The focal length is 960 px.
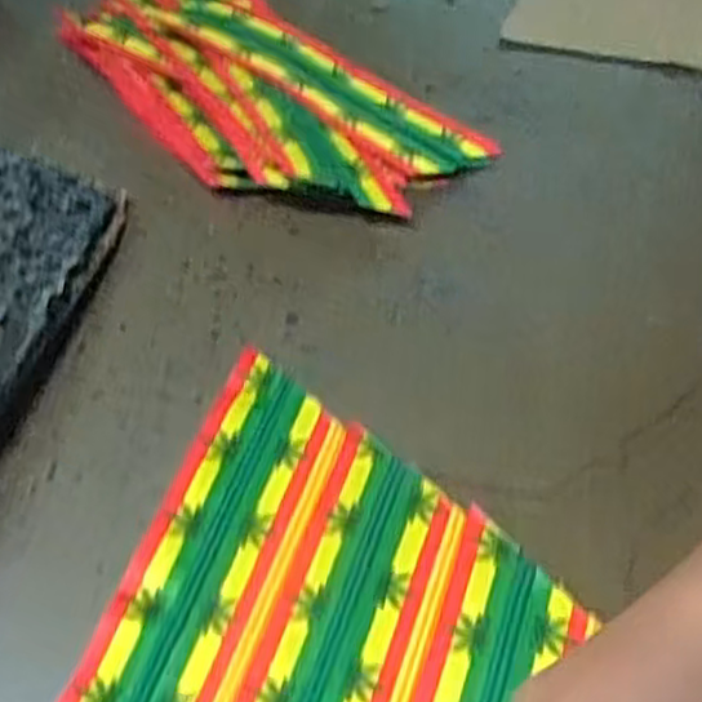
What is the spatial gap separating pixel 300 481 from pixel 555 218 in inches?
7.23

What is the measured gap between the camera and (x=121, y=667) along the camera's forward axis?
0.980ft

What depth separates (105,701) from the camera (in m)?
0.293

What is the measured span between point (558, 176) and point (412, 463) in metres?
0.183

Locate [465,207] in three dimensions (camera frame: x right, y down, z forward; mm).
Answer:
(52, -65, 438)

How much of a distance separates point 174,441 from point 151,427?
1.3cm

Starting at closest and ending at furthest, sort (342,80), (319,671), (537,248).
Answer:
1. (319,671)
2. (537,248)
3. (342,80)

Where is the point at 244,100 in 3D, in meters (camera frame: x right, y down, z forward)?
(-0.050, -0.117, 0.454)

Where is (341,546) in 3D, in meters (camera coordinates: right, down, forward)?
(-0.003, 0.066, 0.321)

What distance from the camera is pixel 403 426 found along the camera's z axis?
0.353 m

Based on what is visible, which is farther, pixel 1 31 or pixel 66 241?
pixel 1 31

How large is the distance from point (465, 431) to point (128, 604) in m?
0.132

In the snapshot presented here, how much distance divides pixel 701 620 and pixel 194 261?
0.958ft

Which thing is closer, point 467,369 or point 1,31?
point 467,369

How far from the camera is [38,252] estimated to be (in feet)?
1.354

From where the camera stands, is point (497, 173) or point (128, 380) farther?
point (497, 173)

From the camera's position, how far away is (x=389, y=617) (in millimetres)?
304

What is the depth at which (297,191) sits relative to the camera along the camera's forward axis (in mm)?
429

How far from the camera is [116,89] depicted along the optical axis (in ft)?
1.657

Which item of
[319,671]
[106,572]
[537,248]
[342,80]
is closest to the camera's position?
[319,671]

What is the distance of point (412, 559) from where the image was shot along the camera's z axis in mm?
315

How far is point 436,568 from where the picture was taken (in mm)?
313

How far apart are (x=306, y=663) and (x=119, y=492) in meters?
0.098
